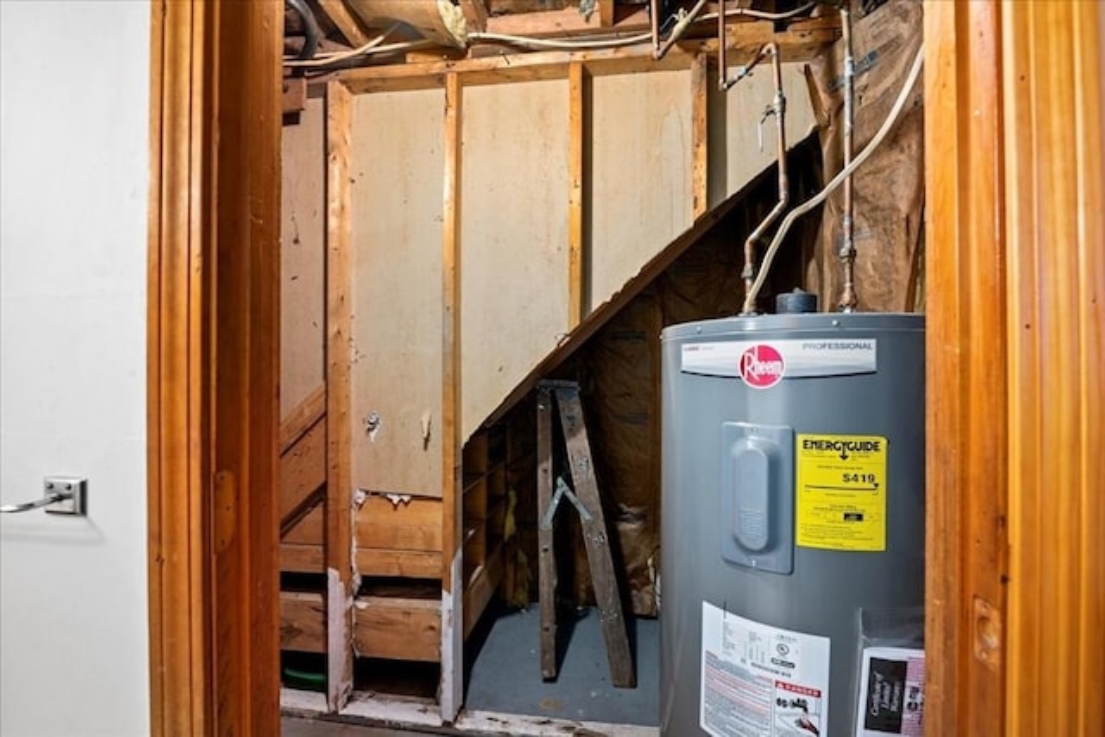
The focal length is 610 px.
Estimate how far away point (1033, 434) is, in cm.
62.3
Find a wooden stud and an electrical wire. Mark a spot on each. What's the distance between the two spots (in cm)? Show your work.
Wooden stud: at (451, 411), depth ≈ 179.4 cm
Electrical wire: at (838, 176), depth ≈ 127.3 cm
Offset in the image plane ≈ 104.0 cm
Depth offset = 179.4 − 127.3 = 52.1 cm
Total distance = √(offset in the image plane² + depth offset²) = √(104.0² + 52.1²) = 116.3 cm
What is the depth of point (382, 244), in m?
1.847
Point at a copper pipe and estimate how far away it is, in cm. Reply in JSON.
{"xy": [782, 182], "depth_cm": 147.9}
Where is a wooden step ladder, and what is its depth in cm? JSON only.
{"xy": [589, 529], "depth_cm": 201.5}
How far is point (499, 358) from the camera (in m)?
1.794
